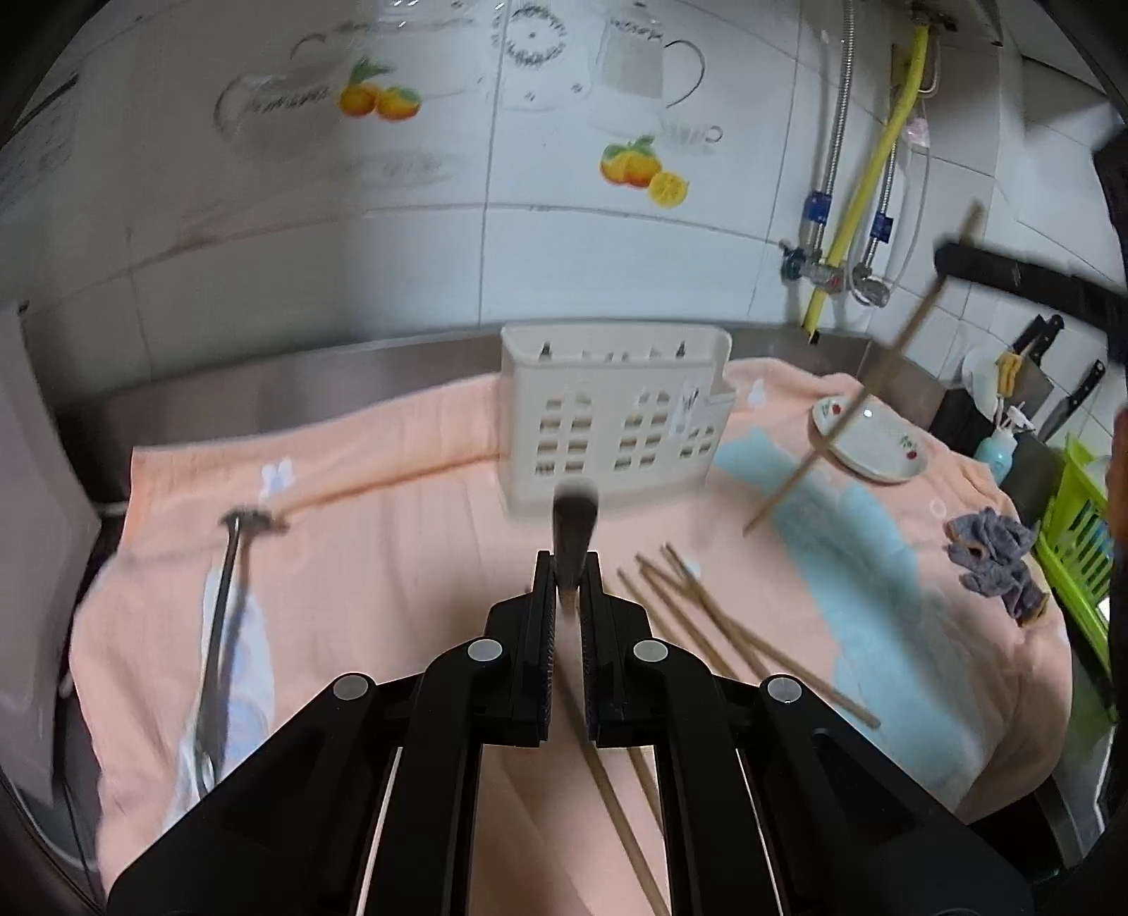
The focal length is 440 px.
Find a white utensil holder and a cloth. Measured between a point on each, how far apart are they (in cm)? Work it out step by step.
White utensil holder: pixel (624, 409), depth ≈ 30.0 cm
Cloth: pixel (389, 567), depth ≈ 28.6 cm
Gap in the image plane ≈ 20.2 cm
Depth gap = 30.0 − 28.6 = 1.4 cm
Total distance = √(gap in the image plane² + depth gap²) = √(20.2² + 1.4²) = 20.2 cm
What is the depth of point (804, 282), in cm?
49.2
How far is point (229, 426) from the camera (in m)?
0.299
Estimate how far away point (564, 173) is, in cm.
31.7
